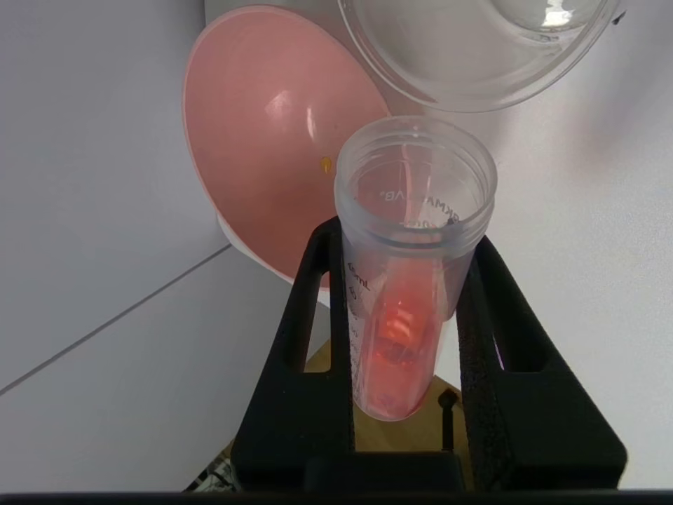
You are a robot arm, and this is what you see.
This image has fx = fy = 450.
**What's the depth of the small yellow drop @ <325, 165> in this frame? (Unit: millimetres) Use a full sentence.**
The distance from the camera to the small yellow drop @ <325, 165> is 304 millimetres.

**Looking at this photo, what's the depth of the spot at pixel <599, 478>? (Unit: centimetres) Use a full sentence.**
The distance between the lens and the spot at pixel <599, 478> is 6.2 centimetres.

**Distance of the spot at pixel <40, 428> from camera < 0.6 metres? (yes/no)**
yes

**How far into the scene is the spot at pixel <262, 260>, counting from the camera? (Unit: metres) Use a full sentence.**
In camera coordinates, the spot at pixel <262, 260> has a depth of 0.285 metres.

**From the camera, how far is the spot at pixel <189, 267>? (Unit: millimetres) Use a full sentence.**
From the lens, the spot at pixel <189, 267> is about 428 millimetres away.

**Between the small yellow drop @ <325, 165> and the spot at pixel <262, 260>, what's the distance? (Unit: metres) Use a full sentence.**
distance from the small yellow drop @ <325, 165> to the spot at pixel <262, 260> is roughly 0.077 metres

